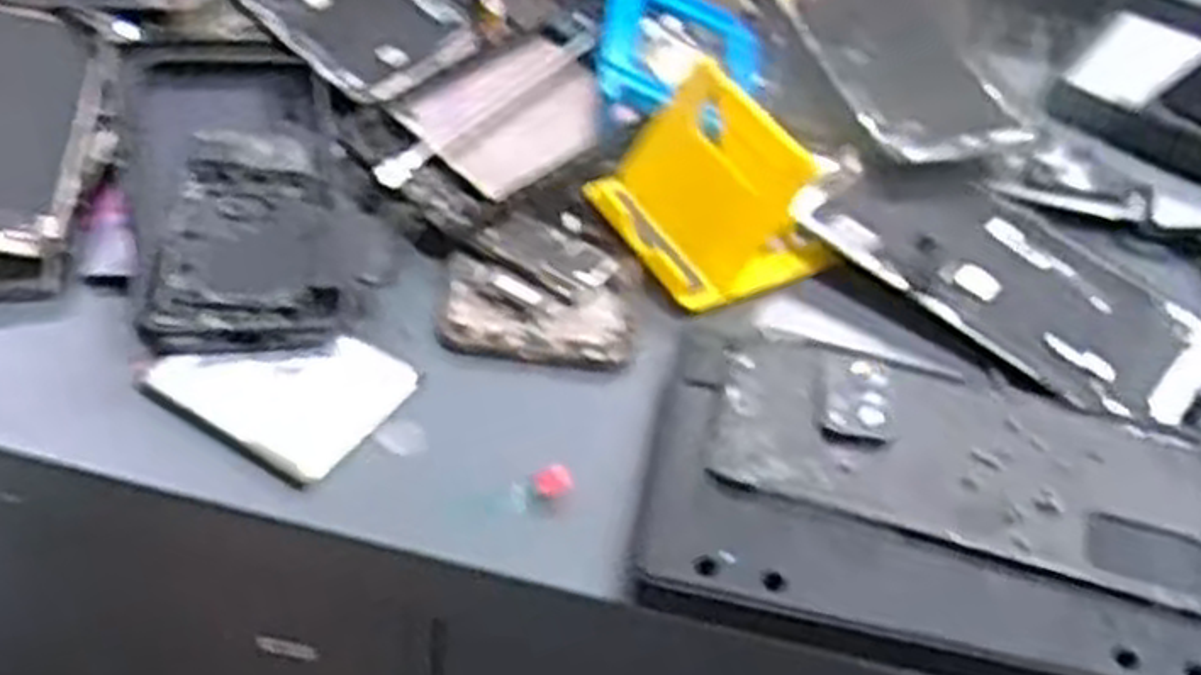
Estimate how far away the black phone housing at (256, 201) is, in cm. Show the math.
Endpoints: (232, 49), (232, 352)
Actual size ≈ 11.3 cm
Size in pixels = 352 - 49 = 303 px
Focal length ≈ 1300 px
Depth = focal length · actual size / size in pixels = 1300 · 11.3 / 303 = 48.5 cm
